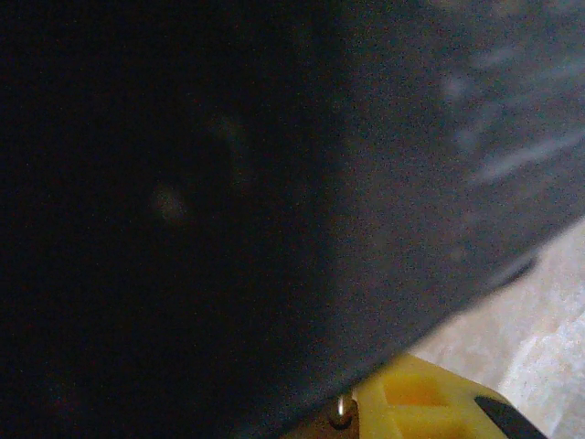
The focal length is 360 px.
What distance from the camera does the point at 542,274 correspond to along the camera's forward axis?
0.722 feet

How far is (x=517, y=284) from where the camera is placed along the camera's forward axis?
203mm

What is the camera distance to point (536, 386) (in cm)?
23.4

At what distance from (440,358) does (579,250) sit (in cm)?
16.0

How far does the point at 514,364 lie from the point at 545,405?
0.224 ft

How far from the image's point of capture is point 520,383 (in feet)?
0.722

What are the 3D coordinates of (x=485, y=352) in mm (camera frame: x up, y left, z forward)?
(-70, -107, 192)

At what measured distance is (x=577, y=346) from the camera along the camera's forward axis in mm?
267

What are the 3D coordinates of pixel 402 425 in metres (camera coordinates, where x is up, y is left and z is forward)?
(-0.033, -0.019, 0.057)

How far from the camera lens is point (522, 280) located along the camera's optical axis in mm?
206

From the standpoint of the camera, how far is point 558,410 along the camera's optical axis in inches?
10.28

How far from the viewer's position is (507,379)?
21.0 cm

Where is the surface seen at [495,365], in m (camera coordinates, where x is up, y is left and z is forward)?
(-0.080, -0.118, 0.200)

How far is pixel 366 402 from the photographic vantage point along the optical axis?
0.206ft

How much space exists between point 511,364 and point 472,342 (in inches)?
2.08
